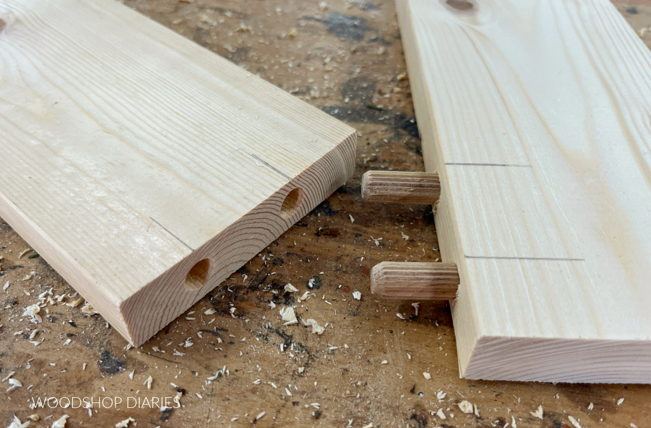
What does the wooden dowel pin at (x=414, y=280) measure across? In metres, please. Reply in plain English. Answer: Probably around 0.010 m.
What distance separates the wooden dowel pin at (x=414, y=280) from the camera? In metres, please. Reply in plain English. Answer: It's 0.155 m away.
